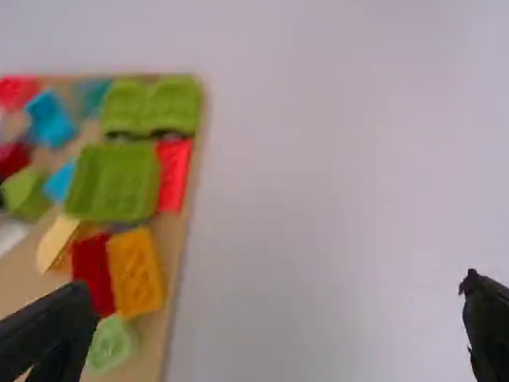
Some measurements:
Q: Need the left-right offset of the yellow studded block at column 131, row 249 wrt the fingertips. Report lengths in centimetres. Reply in plain English.
A: Centering the tool tip on the yellow studded block at column 131, row 249 calls for a sideways translation of 11.7 centimetres left.
Q: The pale yellow block at column 58, row 237 left of the gripper? Write 1 for yes and 0 for no.
A: 1
Q: Estimate depth: the yellow studded block at column 131, row 249. Report lengths in centimetres. Reply in plain English.
A: Relative to the camera, the yellow studded block at column 131, row 249 sits at a depth of 30.2 centimetres.
Q: Estimate the distance from the camera to the pale yellow block at column 58, row 237. Report lengths in centimetres. Reply in plain English.
A: From the look of it, the pale yellow block at column 58, row 237 is 30.3 centimetres from the camera.
